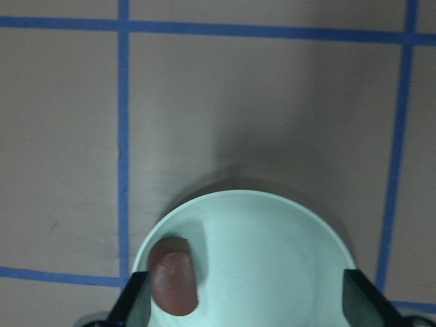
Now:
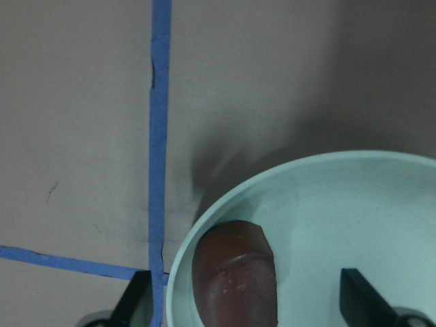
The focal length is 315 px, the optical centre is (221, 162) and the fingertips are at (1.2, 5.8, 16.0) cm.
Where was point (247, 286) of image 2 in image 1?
[175, 271]
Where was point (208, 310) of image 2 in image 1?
[153, 287]
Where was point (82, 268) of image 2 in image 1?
[73, 280]
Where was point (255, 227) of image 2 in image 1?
[182, 239]
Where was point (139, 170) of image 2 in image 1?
[111, 209]
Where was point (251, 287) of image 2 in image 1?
[177, 272]
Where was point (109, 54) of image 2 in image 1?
[92, 142]
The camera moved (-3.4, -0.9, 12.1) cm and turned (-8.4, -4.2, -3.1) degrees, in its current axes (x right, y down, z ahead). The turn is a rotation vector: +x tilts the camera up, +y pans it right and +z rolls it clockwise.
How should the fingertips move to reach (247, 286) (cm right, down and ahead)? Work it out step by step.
Match in image 1: (175, 271)
Lens distortion: small
Corrected for the turn = (175, 271) rotated by (8.4, 4.2, 3.1) degrees = (195, 219)
Disparity in y = 219 - 286 = -67 px
Pixels from centre = 219 - 162 = 57 px
Depth = (focal length · move down - pixels from centre · move ahead) / disparity = (315 · (-0.9) - 57 · 12.1) / (-67) = (-283.5 - 689.7) / (-67) = -973.2 / (-67) = 14.5 cm
Right of the camera = (x - centre x) · depth / focal length = (247 - 221) · 14.5 / 315 = 1.2 cm
Down from the camera = (y - centre y) · depth / focal length = (286 - 162) · 14.5 / 315 = 5.7 cm
From the fingertips = (right, down, depth) - fingertips = (1.2, 5.7, 14.5) - (1.2, 5.8, 16.0) = (0.0, -0.1, -1.5) cm
Would closing now pinch that exact spot? yes
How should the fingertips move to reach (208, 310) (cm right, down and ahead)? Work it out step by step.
Match in image 1: (153, 287)
Lens distortion: small
Corrected for the turn = (153, 287) rotated by (8.4, 4.2, 3.1) degrees = (174, 232)
Disparity in y = 232 - 310 = -78 px
Pixels from centre = 232 - 162 = 70 px
Depth = (focal length · move down - pixels from centre · move ahead) / disparity = (315 · (-0.9) - 70 · 12.1) / (-78) = (-283.5 - 847) / (-78) = -1130.5 / (-78) = 14.5 cm
Right of the camera = (x - centre x) · depth / focal length = (208 - 221) · 14.5 / 315 = -0.6 cm
Down from the camera = (y - centre y) · depth / focal length = (310 - 162) · 14.5 / 315 = 6.8 cm
From the fingertips = (right, down, depth) - fingertips = (-0.6, 6.8, 14.5) - (1.2, 5.8, 16.0) = (-1.8, 1.0, -1.5) cm
Would closing now pinch that exact spot? yes
